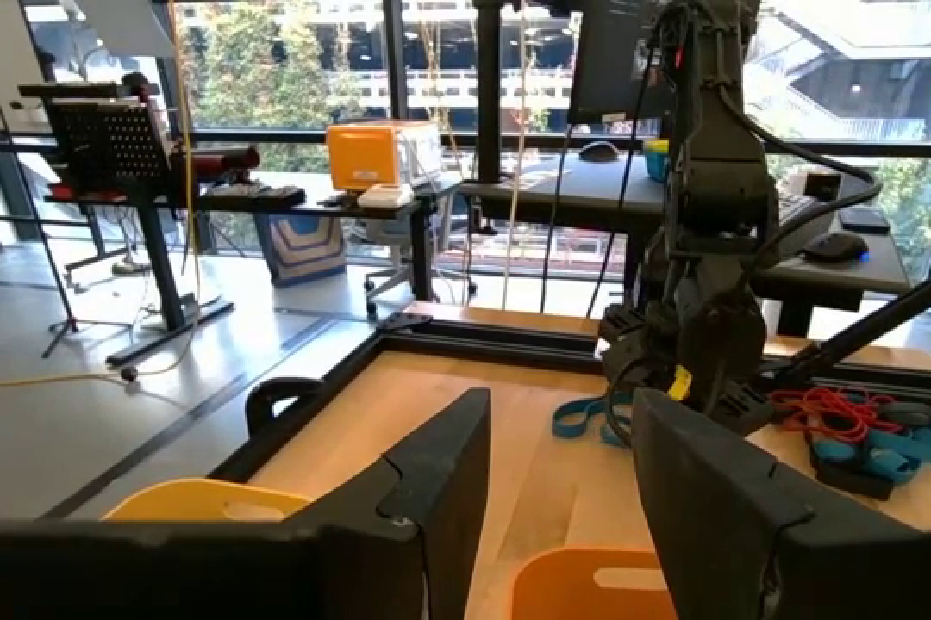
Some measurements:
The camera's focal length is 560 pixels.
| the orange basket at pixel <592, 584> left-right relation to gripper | right |
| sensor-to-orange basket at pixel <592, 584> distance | 13.2 in |
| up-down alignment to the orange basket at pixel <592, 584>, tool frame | 8.3 in down |
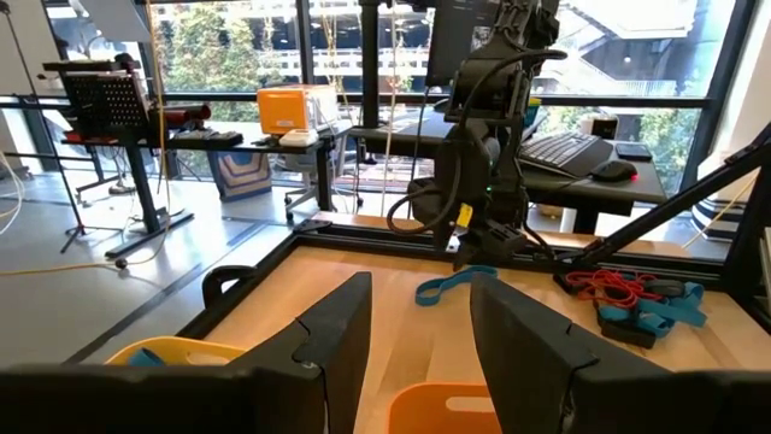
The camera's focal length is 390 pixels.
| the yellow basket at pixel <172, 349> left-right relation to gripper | left |
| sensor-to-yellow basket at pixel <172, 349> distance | 14.6 in |
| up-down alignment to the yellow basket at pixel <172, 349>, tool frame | 7.3 in down |
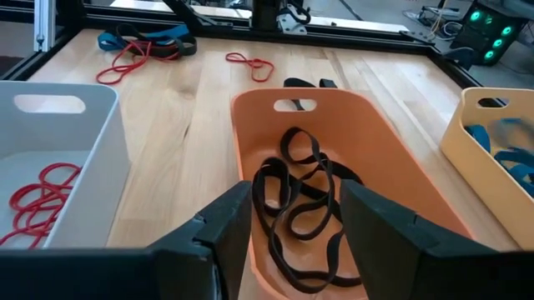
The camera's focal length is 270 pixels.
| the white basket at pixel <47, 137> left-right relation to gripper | left |
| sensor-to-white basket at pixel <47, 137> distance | 10.7 in |
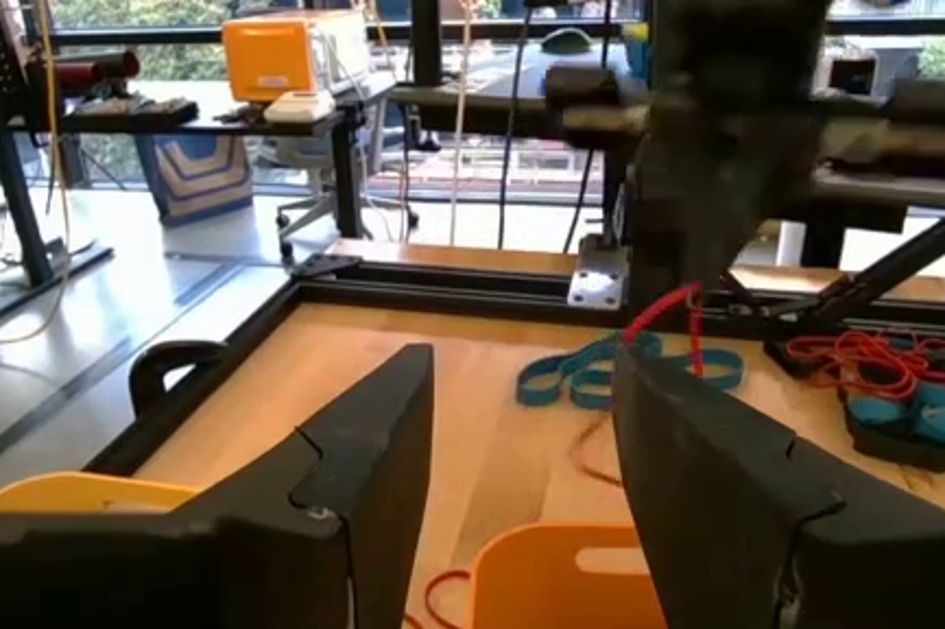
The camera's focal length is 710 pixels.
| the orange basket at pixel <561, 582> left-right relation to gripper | right |
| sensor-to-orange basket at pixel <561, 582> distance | 13.1 in |
